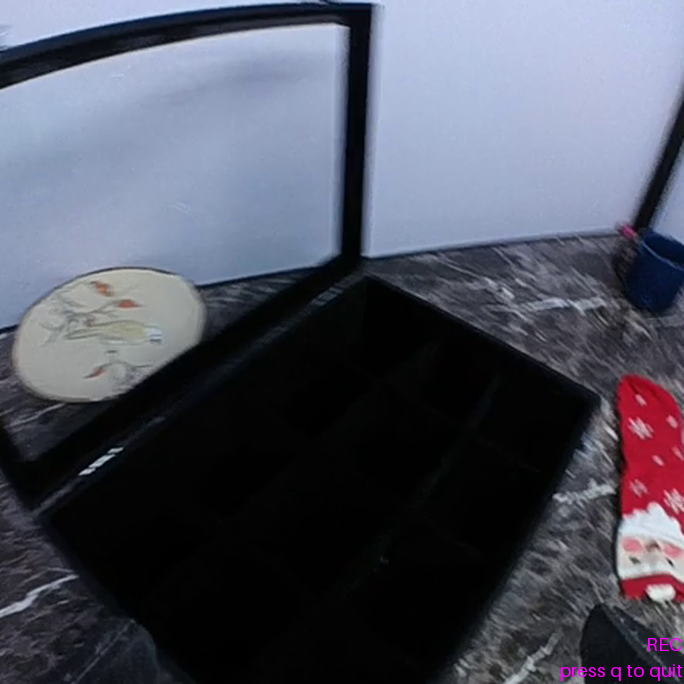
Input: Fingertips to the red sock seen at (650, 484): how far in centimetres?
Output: 42.1
